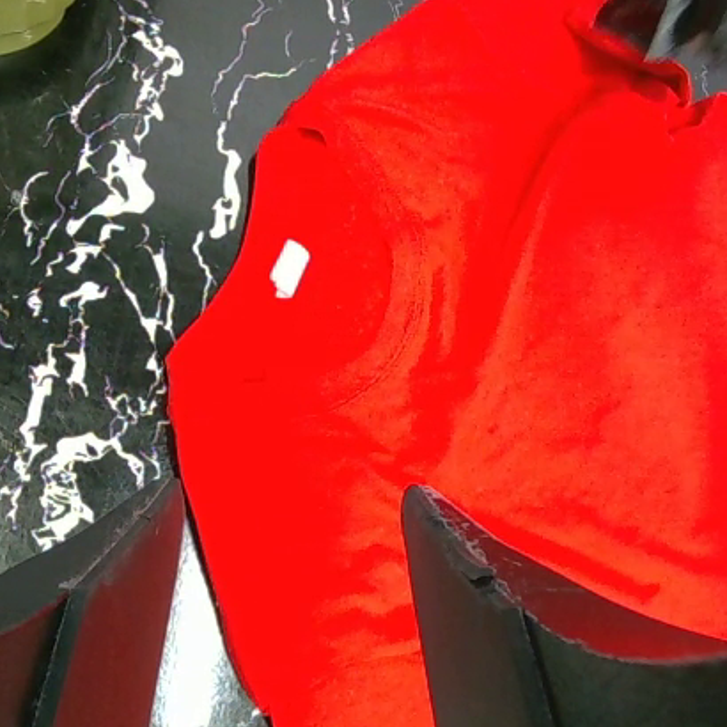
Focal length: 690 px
**Question:** For a robot that picked up the red cloth @ (575,311), which way would it carry it to reach the small white label, left or right in the frame?
**Answer:** Left

**Question:** Picture the gripper moving 0.1 meters forward the way it points: would its fingertips end up short of the red cloth @ (575,311)?
**Answer:** Yes

**Question:** If the gripper travels 0.11 meters the way it's pointing, do its fingertips stop short of the point level with the small white label?
**Answer:** Yes

